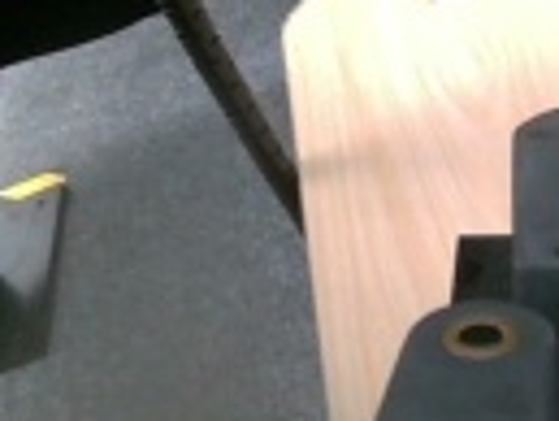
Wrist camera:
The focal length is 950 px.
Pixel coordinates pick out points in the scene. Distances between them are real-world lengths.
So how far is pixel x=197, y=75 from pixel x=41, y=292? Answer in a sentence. The estimated distance from pixel x=41, y=292 to pixel x=197, y=75 is 0.41 meters.
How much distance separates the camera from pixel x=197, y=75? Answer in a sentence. Pixel x=197, y=75 lies at roughly 1.59 meters from the camera.
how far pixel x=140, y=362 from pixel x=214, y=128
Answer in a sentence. The Euclidean distance from pixel x=140, y=362 to pixel x=214, y=128 measures 0.39 meters.
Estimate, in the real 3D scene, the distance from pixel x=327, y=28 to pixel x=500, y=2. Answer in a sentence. Taking depth into account, pixel x=327, y=28 and pixel x=500, y=2 are 0.07 meters apart.
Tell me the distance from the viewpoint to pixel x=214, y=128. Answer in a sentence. In this image, the depth of pixel x=214, y=128 is roughly 1.48 meters.
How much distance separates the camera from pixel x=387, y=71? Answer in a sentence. From the viewpoint of this photo, pixel x=387, y=71 is 0.35 meters away.
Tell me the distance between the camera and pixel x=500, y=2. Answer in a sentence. In camera coordinates, pixel x=500, y=2 has a depth of 0.35 meters.
